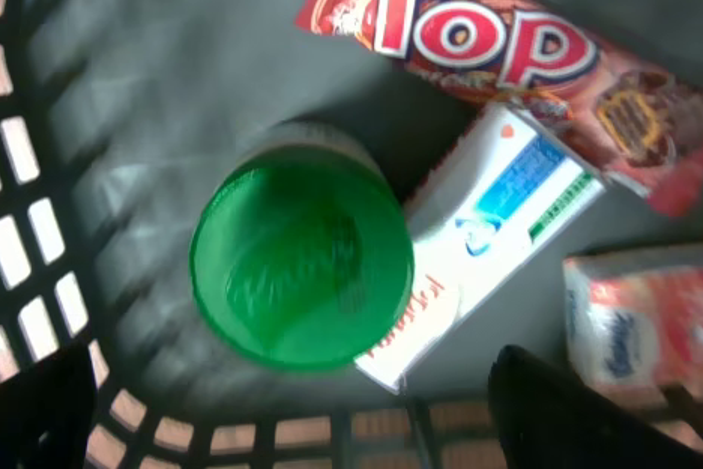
After a 7in push forward along its pointing axis, is the end effector still shy of the white box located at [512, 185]?
=> no
What is the forward (approach-axis) distance from the jaw tips to the green-lidded jar (inches)? Digits only.
=> 1.7
So if I just push forward from here, do I pass within 1in of the white box?
=> no
